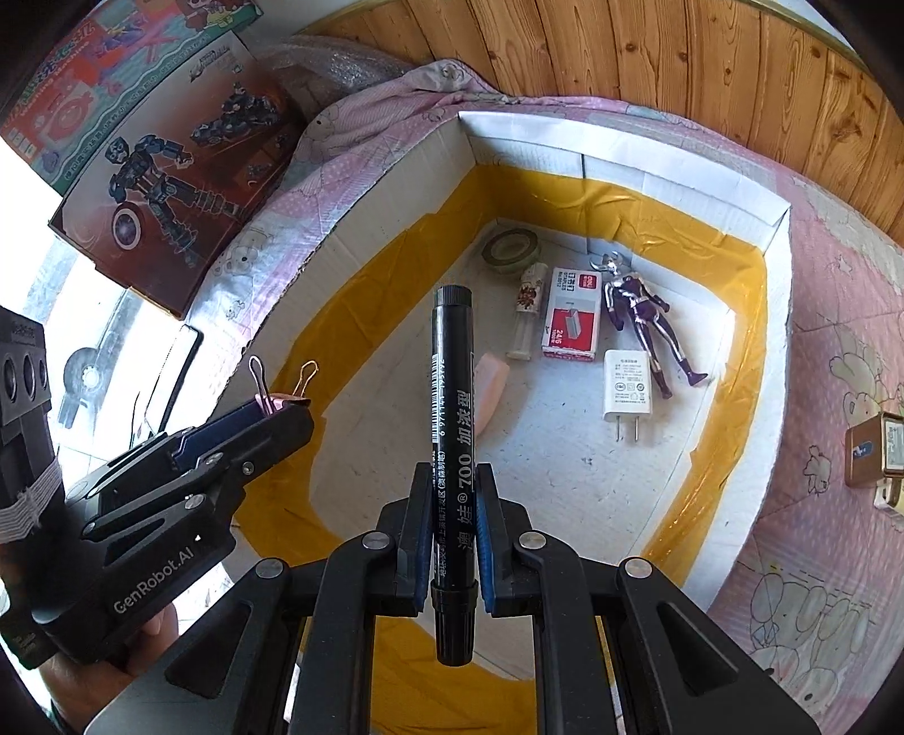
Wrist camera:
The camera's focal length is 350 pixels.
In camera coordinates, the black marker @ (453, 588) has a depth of 10 cm.
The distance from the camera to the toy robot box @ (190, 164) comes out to 36 cm.
